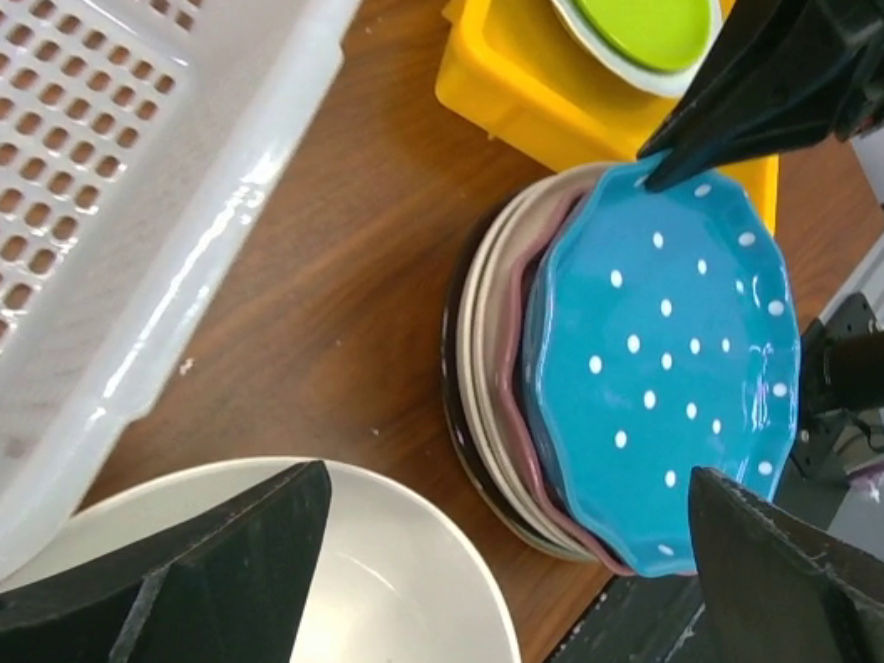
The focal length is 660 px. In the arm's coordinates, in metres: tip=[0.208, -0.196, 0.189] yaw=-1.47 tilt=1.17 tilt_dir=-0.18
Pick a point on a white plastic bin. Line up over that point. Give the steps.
White plastic bin: at (159, 86)
Going straight down, the gripper lands at: (360, 494)
Offset right in the picture ≈ -0.078 m
Offset up in the picture ≈ 0.176 m
Picture right, in the arm's axes = (cos(yaw), sin(yaw)) = (cos(-1.47), sin(-1.47)) = (0.101, -0.995)
Picture up, in the arm's axes = (-sin(yaw), cos(yaw)) = (0.995, 0.101)
Move = offset right × picture right + offset up × picture up = -0.078 × (0.101, -0.995) + 0.176 × (0.995, 0.101) = (0.167, 0.095) m
Goal = tip + move = (0.208, -0.196) + (0.167, 0.095) = (0.375, -0.101) m
Length of the move = √(0.167² + 0.095²) = 0.192 m
Lined up before the move (within 0.02 m)? 0.192 ≥ 0.02, so no
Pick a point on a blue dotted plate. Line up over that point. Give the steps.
Blue dotted plate: at (662, 350)
Going straight down, the gripper lands at: (360, 494)
Offset right in the picture ≈ 0.140 m
Offset up in the picture ≈ 0.072 m
Picture right, in the arm's axes = (cos(yaw), sin(yaw)) = (cos(-1.47), sin(-1.47)) = (0.101, -0.995)
Picture up, in the arm's axes = (-sin(yaw), cos(yaw)) = (0.995, 0.101)
Move = offset right × picture right + offset up × picture up = 0.140 × (0.101, -0.995) + 0.072 × (0.995, 0.101) = (0.086, -0.132) m
Goal = tip + move = (0.208, -0.196) + (0.086, -0.132) = (0.294, -0.328) m
Length of the move = √(0.086² + (-0.132)²) = 0.158 m
Lined up before the move (within 0.02 m)? 0.158 ≥ 0.02, so no
